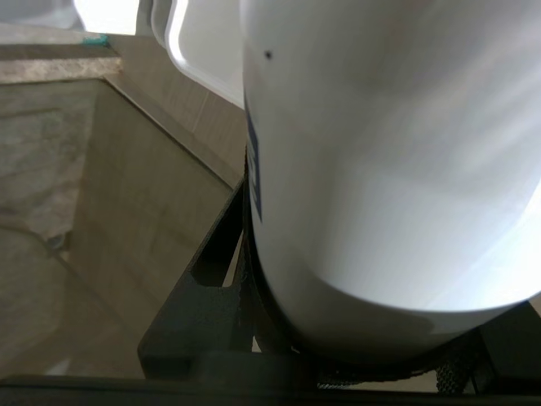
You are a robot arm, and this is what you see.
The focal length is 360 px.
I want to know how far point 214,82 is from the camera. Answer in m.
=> 0.296m
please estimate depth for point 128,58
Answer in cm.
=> 74.8cm
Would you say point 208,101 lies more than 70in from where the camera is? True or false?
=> False
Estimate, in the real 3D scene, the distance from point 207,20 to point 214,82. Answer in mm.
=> 45mm
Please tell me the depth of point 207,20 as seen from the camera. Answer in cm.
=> 27.4cm
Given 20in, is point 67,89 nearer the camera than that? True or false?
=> False
